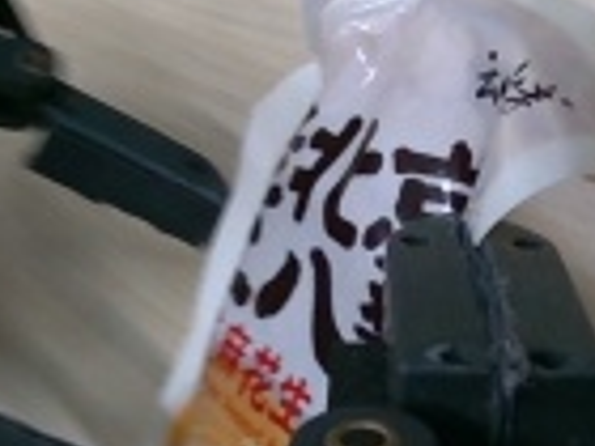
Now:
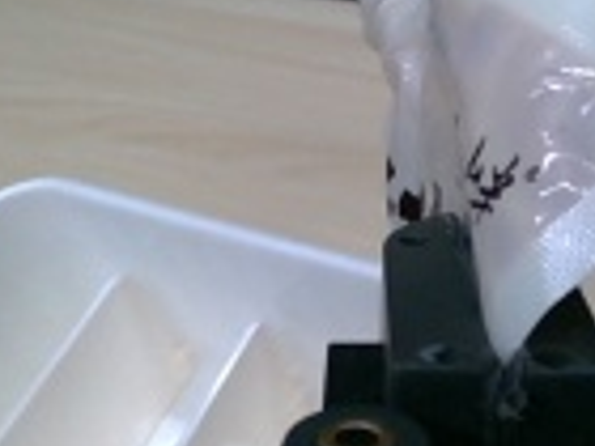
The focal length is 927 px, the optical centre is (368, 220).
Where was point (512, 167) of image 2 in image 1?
moved
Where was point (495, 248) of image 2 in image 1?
moved
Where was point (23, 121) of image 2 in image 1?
out of view
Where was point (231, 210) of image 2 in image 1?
out of view
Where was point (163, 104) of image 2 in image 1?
out of view
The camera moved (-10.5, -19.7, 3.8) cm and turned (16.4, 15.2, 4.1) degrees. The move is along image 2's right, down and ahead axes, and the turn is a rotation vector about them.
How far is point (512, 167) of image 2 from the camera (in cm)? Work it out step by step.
In image 1: it moved, so can't triangulate
Estimated depth ≈ 9.2 cm
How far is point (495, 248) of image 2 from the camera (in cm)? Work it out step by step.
In image 1: it moved, so can't triangulate
Estimated depth ≈ 9.1 cm
